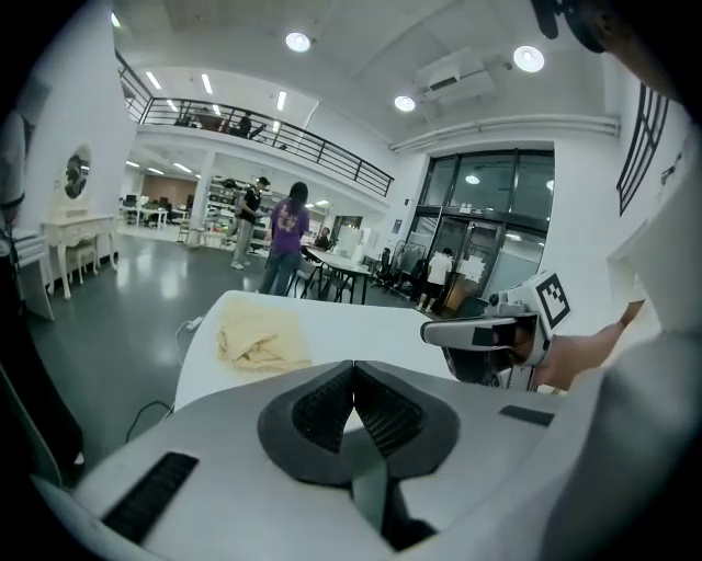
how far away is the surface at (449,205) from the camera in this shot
About 4086 millimeters.
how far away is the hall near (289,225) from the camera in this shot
About 1783 millimeters.
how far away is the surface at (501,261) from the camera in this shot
About 2853 millimeters.
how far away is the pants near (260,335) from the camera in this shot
About 358 millimeters.
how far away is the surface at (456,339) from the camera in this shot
About 155 millimeters.
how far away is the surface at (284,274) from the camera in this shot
About 1976 millimeters.
